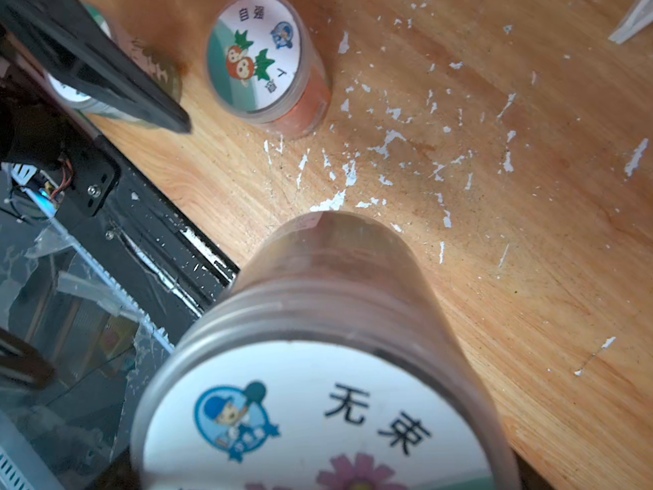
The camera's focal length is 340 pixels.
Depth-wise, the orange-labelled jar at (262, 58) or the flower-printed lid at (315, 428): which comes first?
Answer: The flower-printed lid, by the look of it.
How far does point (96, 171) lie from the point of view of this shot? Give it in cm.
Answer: I'd estimate 38.8 centimeters.
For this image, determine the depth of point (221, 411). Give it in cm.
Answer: Maybe 7.1 centimeters.
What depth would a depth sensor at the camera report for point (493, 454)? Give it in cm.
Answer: Roughly 7.3 centimeters.
